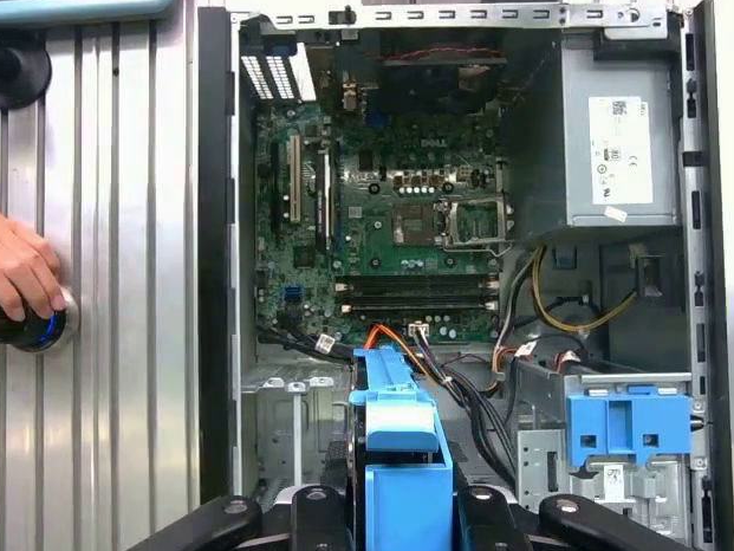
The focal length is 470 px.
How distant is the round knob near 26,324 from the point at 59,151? 18.8 cm
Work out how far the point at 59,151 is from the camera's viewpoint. 49.2 cm
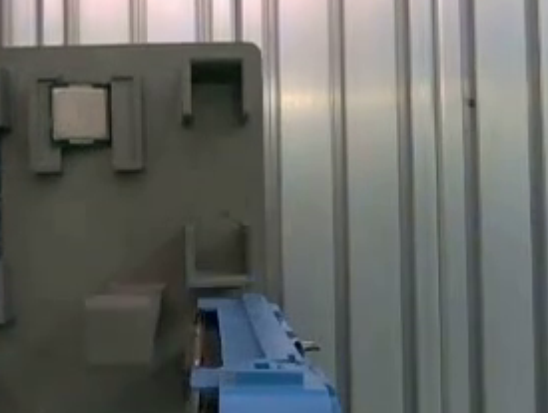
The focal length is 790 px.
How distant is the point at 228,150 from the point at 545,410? 24.5 cm
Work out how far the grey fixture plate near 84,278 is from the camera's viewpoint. 45.5 cm
